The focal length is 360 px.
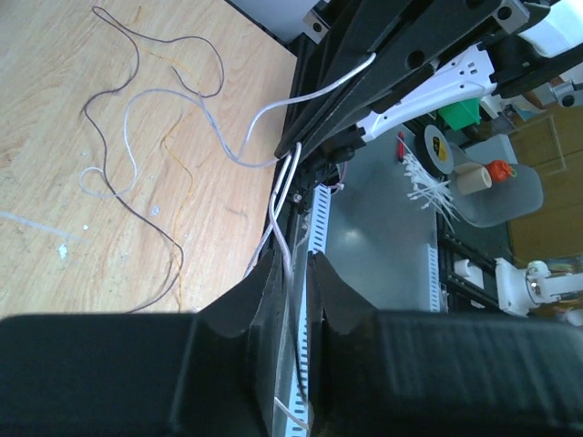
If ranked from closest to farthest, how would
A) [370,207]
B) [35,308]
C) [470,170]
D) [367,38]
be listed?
[367,38] < [35,308] < [370,207] < [470,170]

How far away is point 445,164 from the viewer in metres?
1.001

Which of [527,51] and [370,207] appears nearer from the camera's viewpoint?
[527,51]

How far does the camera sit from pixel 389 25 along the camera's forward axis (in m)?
0.169

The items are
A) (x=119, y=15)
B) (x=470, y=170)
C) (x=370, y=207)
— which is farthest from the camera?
(x=470, y=170)

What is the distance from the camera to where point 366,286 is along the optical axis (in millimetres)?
692

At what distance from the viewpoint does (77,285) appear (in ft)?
1.279

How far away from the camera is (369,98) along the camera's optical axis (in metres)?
0.184

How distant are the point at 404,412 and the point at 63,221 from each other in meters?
0.452

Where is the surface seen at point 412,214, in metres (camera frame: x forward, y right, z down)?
(0.871, 0.294, -0.012)

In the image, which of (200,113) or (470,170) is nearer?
(200,113)

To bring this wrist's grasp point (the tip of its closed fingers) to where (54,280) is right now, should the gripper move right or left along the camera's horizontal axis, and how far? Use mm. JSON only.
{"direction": "left", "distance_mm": 248}

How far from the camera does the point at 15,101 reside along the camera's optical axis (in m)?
0.400

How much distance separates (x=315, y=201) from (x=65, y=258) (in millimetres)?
405

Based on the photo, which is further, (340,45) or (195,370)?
(340,45)

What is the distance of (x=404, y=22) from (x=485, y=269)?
1009mm

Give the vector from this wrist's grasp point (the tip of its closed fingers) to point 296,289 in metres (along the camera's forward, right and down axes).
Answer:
(0.427, 0.013, 0.096)

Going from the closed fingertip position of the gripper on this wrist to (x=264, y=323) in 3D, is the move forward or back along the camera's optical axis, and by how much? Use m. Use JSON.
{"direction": "back", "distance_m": 0.059}

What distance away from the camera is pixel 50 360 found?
3.2 centimetres

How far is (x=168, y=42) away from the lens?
0.553 m

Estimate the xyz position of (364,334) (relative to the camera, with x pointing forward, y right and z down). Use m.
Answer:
(0.041, 0.008, 0.013)

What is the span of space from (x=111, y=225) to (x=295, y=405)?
356mm

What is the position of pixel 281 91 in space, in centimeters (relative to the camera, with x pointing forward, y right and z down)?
(68.9, -2.0, -24.8)

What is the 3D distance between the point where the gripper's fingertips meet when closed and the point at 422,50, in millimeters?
122

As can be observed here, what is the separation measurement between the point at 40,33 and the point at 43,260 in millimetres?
284

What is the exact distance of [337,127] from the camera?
20.1 centimetres

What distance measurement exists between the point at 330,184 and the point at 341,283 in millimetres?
605
